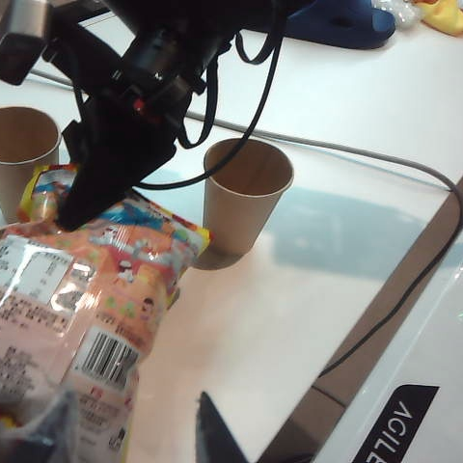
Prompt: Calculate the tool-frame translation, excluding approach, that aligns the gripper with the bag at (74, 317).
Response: 0.046 metres left, 0.071 metres down.

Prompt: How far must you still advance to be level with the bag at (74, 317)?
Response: 0.114 metres.

